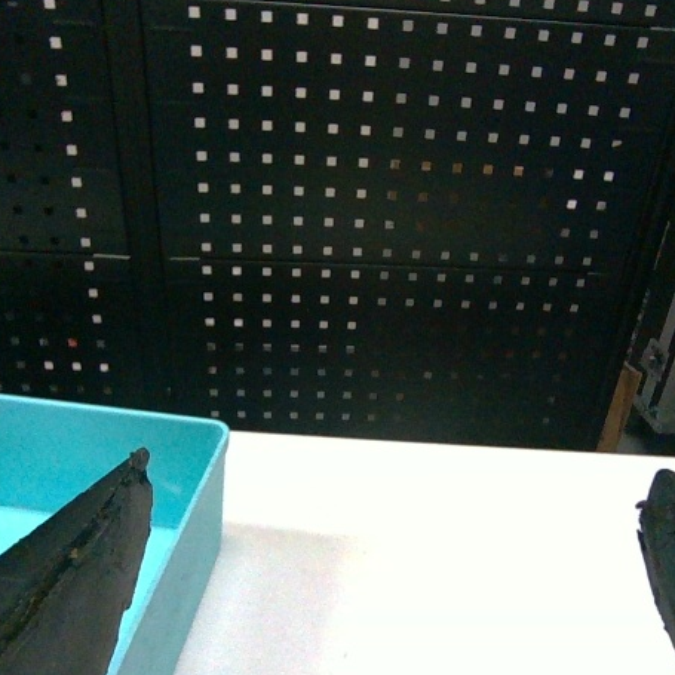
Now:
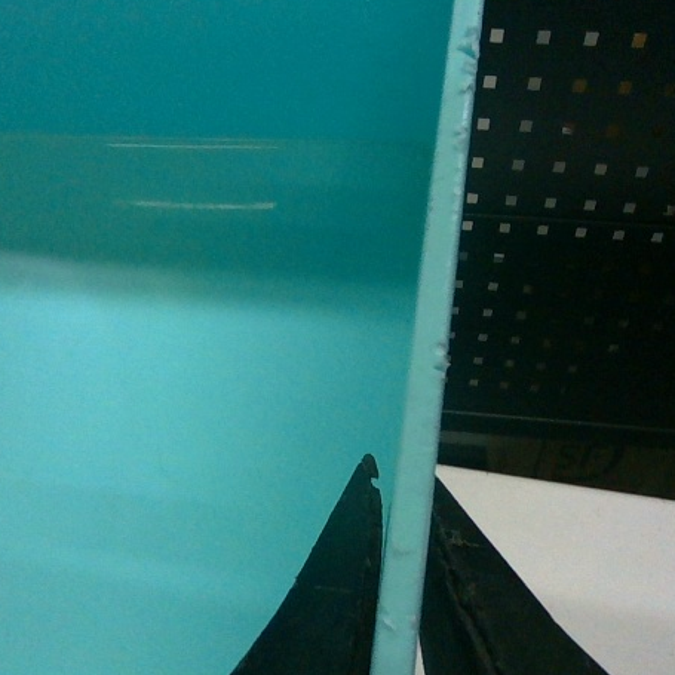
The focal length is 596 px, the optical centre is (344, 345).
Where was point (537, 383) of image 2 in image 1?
[375, 397]
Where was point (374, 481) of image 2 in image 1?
on the gripper
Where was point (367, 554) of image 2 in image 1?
on the gripper
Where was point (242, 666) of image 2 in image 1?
on the gripper
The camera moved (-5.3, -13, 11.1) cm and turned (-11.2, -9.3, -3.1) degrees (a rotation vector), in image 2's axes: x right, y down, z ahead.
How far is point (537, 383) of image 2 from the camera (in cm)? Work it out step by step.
Match in image 1: (375, 397)
Lens distortion: small
With the camera's turn undone = (375, 397) rotated by (11.2, 9.3, 3.1) degrees = (474, 284)
Disparity in y = 284 − 383 = -99 px
Pixels from centre = 284 − 345 = -61 px
Depth = (focal length × move down − pixels from centre × move ahead) ÷ disparity = (596 × (-13) − (-61) × 11.1) ÷ (-99) = (-7748 − (-677.1)) ÷ (-99) = -7070.9 ÷ (-99) = 71.4 cm
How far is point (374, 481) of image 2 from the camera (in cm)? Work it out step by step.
Match in image 1: it moves with the camera, so can't triangulate
Depth ≈ 9.2 cm
